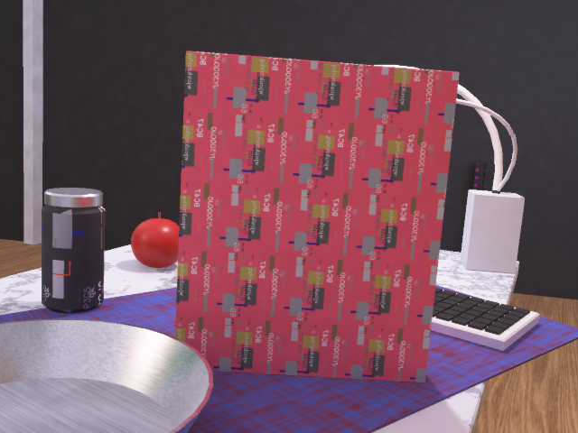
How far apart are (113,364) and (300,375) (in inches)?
6.30

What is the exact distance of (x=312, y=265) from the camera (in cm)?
52.3

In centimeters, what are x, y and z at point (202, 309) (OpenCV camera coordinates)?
(-7.5, 8.1, 53.0)

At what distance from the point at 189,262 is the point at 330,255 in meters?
0.122

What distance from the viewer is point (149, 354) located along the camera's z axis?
49.6cm

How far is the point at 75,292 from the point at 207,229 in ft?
0.730

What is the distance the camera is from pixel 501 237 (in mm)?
976

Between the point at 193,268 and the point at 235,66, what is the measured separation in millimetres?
174

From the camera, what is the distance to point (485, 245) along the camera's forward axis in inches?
38.61

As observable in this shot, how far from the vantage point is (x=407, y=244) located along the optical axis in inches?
20.47

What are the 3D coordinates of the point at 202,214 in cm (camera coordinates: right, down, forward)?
(-7.3, -0.2, 51.6)

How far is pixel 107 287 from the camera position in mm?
773

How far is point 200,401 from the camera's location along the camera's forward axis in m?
0.401

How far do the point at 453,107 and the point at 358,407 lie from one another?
25.9cm

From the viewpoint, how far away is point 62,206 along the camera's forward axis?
64.1 cm

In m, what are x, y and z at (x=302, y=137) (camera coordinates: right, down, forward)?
(0.012, -0.066, 0.505)

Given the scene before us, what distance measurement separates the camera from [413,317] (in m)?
0.531

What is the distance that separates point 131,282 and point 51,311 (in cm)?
14.3
